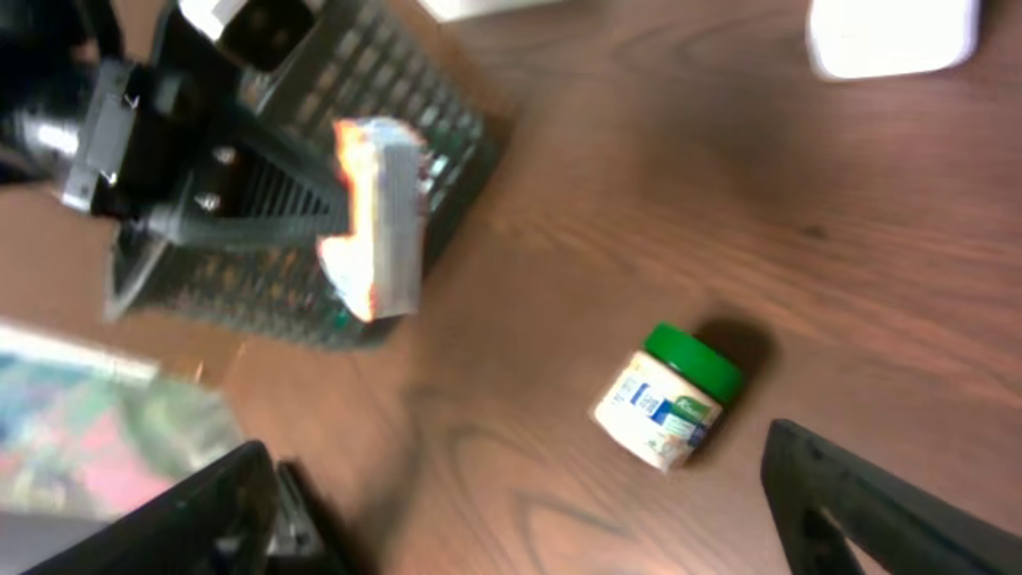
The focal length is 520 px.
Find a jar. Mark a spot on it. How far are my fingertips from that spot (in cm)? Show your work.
Where the fingertips would meet: at (505, 475), depth ≈ 9.5 cm
Jar: at (676, 385), depth ≈ 32.5 cm
Ahead = object depth − fingertip depth = 32.5 − 9.5 = 23.0 cm
Right of the fingertips ≈ 10.7 cm
Down from the fingertips ≈ 2.8 cm
Total distance = √(ahead² + right² + down²) = √(23.0² + 10.7² + 2.8²) = 25.5 cm
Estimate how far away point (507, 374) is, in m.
0.507
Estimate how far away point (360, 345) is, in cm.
65.3
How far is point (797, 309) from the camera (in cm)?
35.7
